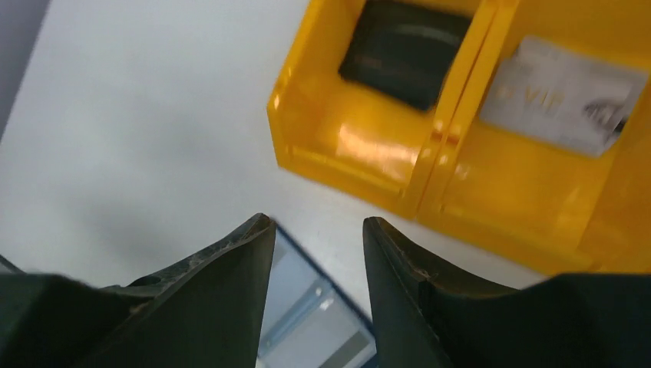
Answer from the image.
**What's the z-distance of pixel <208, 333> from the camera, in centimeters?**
6.8 centimeters

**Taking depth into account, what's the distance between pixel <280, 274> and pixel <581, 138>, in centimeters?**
26.1 centimeters

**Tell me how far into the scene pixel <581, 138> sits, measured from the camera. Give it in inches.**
9.2 inches

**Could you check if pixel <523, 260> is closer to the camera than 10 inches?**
yes

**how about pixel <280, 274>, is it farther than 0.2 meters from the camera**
yes

